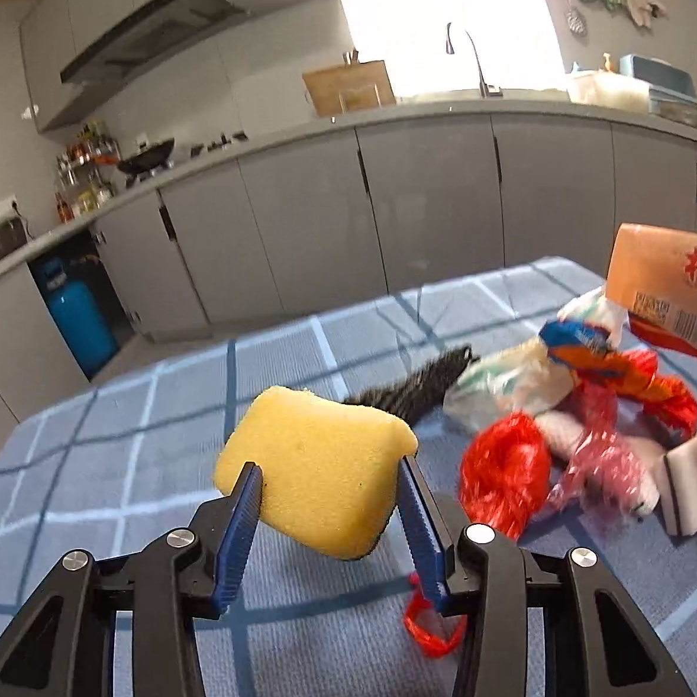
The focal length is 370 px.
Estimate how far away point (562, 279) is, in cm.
39.6
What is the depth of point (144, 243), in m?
1.38
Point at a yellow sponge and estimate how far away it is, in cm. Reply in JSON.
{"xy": [315, 464], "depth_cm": 11.5}
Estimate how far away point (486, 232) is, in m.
1.04
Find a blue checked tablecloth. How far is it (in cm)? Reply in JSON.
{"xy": [152, 414], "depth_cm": 36.2}
